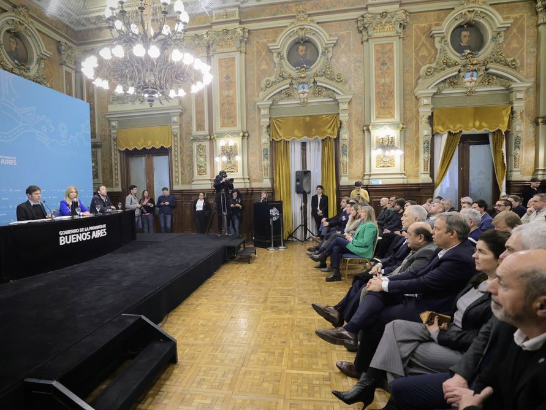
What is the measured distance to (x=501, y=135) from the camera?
8254 millimetres

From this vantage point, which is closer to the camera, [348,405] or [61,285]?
[348,405]

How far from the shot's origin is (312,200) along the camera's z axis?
8.42 metres

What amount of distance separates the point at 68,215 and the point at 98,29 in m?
6.45

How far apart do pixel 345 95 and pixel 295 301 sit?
5.95 m

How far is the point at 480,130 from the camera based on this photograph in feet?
27.0

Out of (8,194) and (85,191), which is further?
(85,191)

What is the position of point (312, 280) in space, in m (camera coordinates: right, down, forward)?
(0.55, 1.07, 4.90)

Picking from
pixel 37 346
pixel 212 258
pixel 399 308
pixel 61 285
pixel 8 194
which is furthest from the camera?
pixel 8 194

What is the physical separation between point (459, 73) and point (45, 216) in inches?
343

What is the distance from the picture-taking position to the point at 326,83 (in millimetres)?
8521

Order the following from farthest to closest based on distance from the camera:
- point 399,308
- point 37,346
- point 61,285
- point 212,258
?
point 212,258
point 61,285
point 399,308
point 37,346

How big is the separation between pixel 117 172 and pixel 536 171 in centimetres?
1024

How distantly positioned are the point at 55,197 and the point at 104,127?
297 centimetres

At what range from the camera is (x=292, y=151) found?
898cm

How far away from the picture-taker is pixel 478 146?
853cm

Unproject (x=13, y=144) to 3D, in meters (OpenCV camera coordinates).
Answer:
(-4.79, -1.11, 6.25)

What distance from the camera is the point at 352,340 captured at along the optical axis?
2.76 metres

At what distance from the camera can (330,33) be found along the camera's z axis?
8.53m

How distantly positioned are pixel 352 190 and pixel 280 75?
10.8ft

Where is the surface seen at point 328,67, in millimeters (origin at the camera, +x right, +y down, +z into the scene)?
(1311, -3258, 8522)

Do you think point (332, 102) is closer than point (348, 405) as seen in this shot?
No

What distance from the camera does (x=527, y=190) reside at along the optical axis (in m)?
7.96
